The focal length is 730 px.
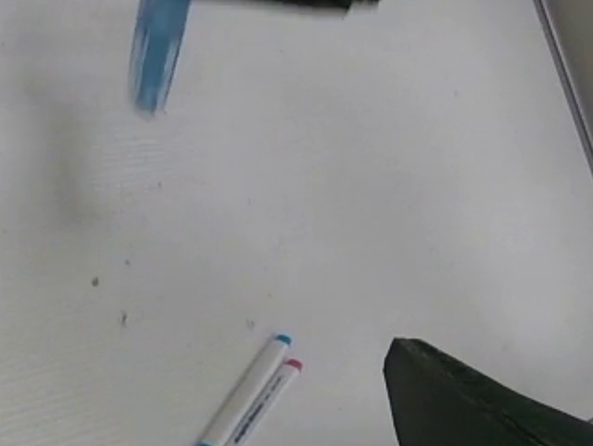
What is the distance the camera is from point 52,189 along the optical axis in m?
0.398

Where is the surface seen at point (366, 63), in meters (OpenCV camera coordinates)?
(0.054, -0.127, 0.604)

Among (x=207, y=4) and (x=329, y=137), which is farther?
(x=329, y=137)

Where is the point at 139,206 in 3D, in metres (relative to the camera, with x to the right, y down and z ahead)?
(-0.095, -0.010, 0.431)

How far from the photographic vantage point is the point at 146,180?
17.31 inches

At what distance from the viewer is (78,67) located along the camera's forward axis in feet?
1.418

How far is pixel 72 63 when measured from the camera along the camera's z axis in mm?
431

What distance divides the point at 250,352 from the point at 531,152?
0.393 metres

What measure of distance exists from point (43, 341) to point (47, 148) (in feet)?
0.365

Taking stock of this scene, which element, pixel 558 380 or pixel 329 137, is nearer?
pixel 329 137

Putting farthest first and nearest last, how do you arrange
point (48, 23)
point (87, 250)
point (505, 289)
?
point (505, 289)
point (48, 23)
point (87, 250)

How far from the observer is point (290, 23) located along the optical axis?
0.561 meters

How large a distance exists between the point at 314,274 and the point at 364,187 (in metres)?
0.093

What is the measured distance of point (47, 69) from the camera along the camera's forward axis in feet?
1.373

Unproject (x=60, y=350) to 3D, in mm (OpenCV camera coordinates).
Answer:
(-127, 69, 374)

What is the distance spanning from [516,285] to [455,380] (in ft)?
1.814

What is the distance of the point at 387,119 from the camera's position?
23.61 inches

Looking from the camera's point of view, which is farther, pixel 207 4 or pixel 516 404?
pixel 207 4

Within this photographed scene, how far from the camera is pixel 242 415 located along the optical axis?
43.2 cm

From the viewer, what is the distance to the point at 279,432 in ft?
1.472

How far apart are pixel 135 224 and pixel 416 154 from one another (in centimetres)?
27.2

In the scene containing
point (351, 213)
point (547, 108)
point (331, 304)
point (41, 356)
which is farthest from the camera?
point (547, 108)

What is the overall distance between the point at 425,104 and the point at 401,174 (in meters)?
0.080
